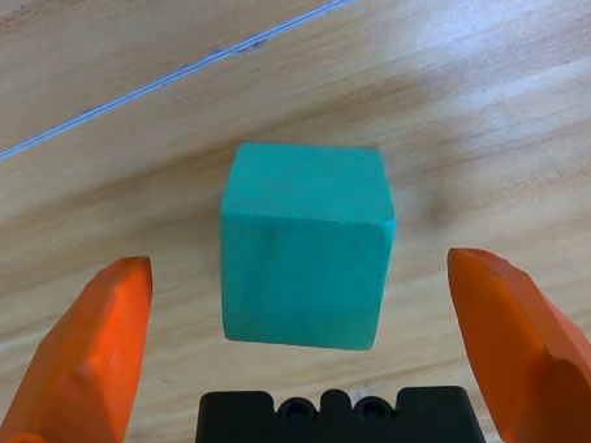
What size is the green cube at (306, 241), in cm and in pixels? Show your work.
Real size ≈ 5.4 cm
Edges: (301, 346), (311, 147)
Size in pixels = √((311 − 301)² + (346 − 147)²) = 199 px
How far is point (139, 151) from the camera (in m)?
0.153
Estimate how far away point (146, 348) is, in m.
0.200
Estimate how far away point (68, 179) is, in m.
0.161
